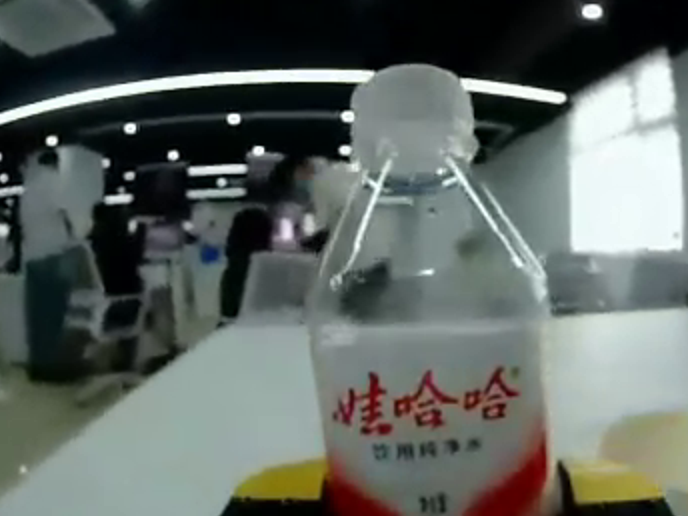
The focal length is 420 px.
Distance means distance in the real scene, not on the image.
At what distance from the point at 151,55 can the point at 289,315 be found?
122.17 inches

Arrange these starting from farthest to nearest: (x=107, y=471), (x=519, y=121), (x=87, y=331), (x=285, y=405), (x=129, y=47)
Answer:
(x=519, y=121) → (x=129, y=47) → (x=87, y=331) → (x=285, y=405) → (x=107, y=471)

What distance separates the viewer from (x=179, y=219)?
305.7 centimetres

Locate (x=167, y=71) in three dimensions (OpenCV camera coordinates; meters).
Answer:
(-1.927, -1.904, 3.850)

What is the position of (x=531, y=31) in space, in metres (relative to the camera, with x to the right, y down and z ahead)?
(1.554, -2.088, 3.161)

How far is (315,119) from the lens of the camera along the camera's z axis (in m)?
5.209

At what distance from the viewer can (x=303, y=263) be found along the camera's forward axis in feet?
7.310

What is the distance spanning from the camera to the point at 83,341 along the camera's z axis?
2.230 m

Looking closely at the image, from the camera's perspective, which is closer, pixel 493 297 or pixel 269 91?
pixel 493 297

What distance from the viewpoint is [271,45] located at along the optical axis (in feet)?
11.929

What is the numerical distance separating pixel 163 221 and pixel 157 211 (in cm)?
8.9

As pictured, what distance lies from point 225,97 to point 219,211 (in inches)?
55.76

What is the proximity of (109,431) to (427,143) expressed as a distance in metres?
0.361

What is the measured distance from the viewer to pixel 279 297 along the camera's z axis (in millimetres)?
2173

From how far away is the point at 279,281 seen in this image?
2.144 meters

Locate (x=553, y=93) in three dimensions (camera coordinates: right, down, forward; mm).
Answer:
(2042, -1738, 3728)

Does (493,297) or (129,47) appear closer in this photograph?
(493,297)

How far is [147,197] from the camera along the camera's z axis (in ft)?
9.734

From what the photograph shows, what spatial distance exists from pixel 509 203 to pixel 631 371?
5.791m

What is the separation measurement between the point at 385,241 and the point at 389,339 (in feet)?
0.068

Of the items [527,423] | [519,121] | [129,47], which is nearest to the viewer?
[527,423]

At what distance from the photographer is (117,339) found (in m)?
2.187
